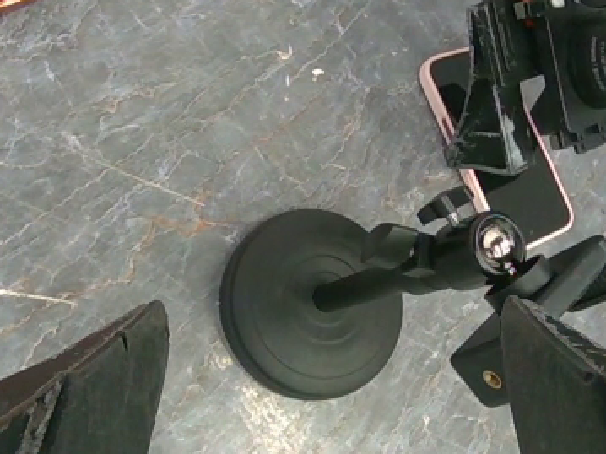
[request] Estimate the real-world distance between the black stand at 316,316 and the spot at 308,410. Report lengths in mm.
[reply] ~56 mm
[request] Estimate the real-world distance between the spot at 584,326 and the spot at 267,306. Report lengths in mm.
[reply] ~250 mm
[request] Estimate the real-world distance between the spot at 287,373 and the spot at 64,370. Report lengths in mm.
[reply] ~273 mm
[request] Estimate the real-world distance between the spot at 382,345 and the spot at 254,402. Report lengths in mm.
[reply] ~83 mm
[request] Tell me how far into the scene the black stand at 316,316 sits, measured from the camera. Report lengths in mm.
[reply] ~377 mm
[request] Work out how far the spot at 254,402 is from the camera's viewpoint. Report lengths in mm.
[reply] ~371 mm
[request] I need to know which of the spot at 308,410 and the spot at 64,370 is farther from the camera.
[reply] The spot at 308,410
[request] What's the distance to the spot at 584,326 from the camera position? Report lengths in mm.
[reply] ~473 mm
